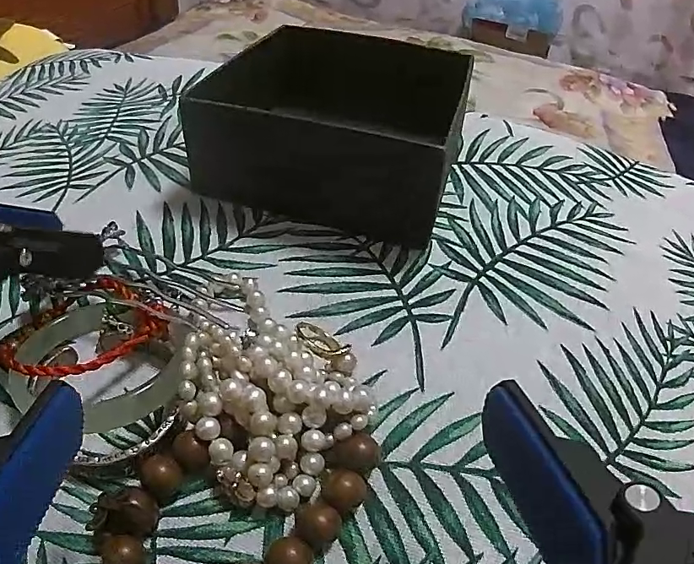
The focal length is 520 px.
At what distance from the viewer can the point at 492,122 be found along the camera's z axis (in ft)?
1.10

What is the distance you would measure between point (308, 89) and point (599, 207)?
0.20 meters

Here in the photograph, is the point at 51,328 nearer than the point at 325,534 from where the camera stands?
No

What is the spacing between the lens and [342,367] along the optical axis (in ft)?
0.62

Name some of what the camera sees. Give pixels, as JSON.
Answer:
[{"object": "pearl necklace", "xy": [278, 404]}, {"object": "jade bangle", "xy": [126, 387]}, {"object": "red cord bracelet", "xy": [84, 353]}]

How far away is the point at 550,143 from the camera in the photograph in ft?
1.06

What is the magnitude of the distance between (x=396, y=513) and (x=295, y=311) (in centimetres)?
9.4

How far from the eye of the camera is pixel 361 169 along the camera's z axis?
0.22 m

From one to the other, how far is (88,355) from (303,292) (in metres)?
0.09

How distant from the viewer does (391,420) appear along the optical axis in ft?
0.59

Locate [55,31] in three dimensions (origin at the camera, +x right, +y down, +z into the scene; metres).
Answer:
(-0.657, -0.572, 0.954)

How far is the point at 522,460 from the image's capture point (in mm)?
98

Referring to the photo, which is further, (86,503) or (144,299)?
(144,299)

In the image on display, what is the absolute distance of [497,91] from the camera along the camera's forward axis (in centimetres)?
108.9

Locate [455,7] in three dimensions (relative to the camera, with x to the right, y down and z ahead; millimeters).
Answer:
(467, -1093, 1867)

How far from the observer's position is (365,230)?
246mm

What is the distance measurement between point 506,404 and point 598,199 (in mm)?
230

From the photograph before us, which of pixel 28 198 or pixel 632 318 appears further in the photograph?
pixel 28 198
